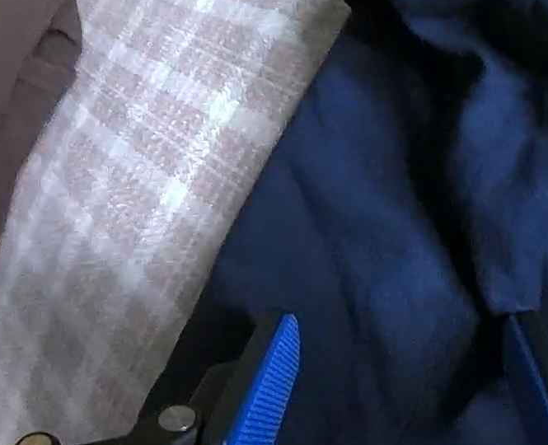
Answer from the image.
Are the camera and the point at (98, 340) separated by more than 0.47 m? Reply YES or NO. NO
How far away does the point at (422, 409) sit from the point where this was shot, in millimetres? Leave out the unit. 123
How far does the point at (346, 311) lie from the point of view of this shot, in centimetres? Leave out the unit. 13.7
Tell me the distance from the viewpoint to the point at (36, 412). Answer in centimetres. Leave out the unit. 23.7
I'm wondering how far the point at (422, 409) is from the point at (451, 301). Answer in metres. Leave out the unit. 0.031
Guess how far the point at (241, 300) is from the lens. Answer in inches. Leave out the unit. 6.0
